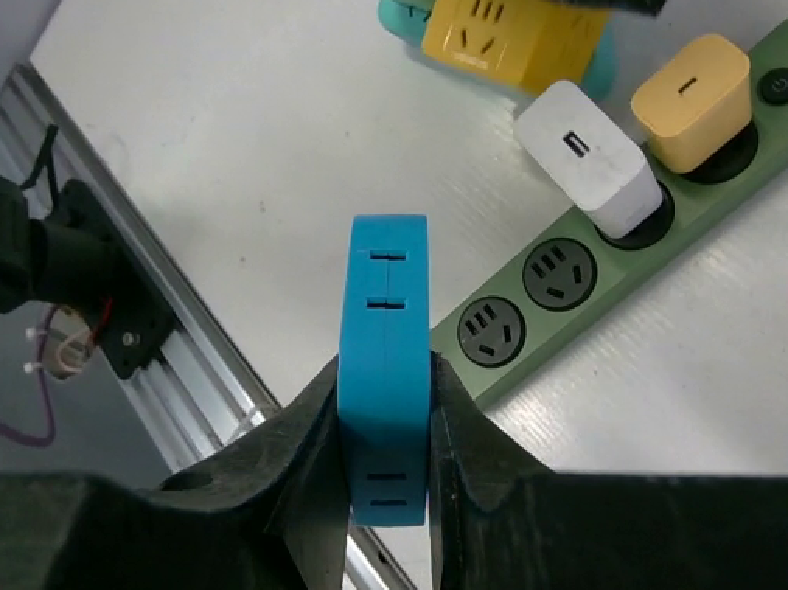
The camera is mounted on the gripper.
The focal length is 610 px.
- Before the grasp: does the white charger fit within a 6 centimeters grip aperture?
= yes
- Longest side of the white charger — how long, in centimeters? Leave out the unit.
= 7.1
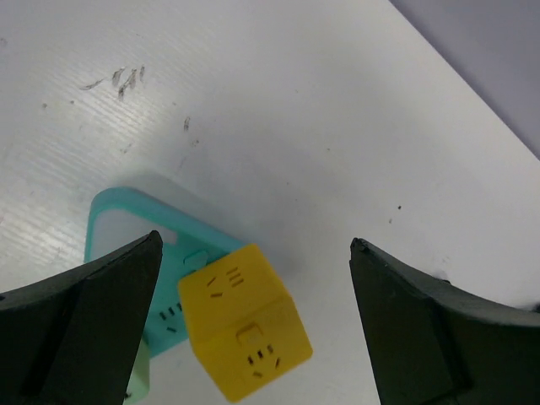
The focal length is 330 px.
- Before the grasp: does the yellow plug fit within a 3 centimeters grip aperture?
= no
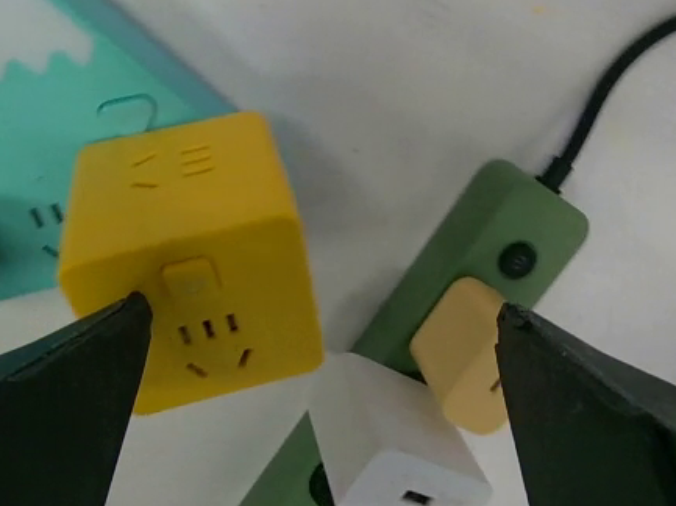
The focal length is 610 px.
- Before the grasp: does the yellow cube adapter at [181, 217] fit within a 5 centimeters grip aperture?
= no
